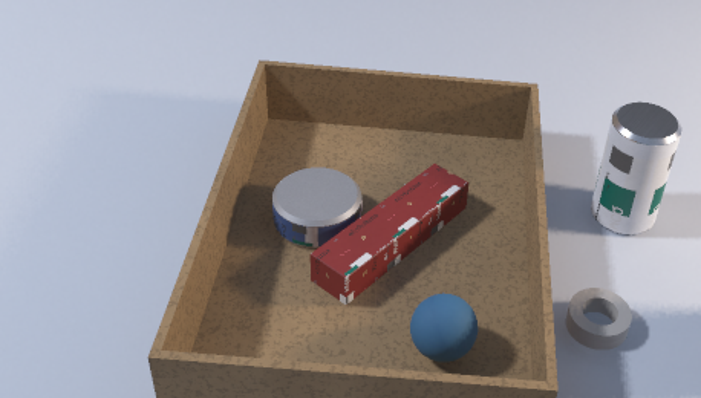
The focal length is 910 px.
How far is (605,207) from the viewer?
876mm

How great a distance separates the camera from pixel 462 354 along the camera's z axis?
0.745 m

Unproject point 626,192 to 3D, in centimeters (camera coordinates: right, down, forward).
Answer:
(26.5, -0.6, 84.8)

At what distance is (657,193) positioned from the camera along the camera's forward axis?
0.852 m

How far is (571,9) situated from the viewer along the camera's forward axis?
4.010 ft

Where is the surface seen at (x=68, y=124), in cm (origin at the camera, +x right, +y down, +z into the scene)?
(-30.3, -8.1, 101.4)

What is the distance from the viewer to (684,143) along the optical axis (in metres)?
1.000

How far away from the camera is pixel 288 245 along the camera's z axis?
87.1cm

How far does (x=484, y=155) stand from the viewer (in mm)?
976

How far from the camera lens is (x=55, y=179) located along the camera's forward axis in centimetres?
94.6

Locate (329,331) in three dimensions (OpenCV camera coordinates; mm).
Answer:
(-17, 114, 793)

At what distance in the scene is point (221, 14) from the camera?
1194mm
